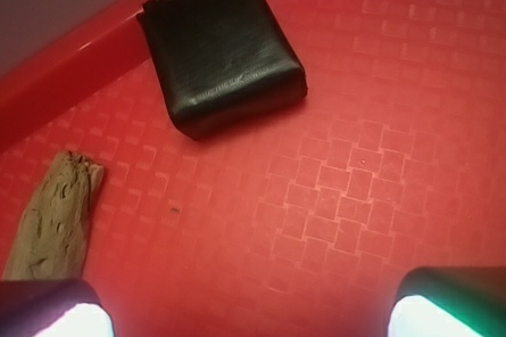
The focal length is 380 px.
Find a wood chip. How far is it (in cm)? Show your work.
Location: (55, 220)
Edges: (24, 210), (90, 229)
Span in the image = sqrt((90 - 24)**2 + (229 - 210)**2) = 69 px
Real span ~ 2.5 cm
Depth = focal length * real span / span in the image = 380 * 2.5 / 69 = 13.8 cm
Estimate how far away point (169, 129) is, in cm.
13.4
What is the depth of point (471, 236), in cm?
10.6
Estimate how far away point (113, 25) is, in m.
0.135
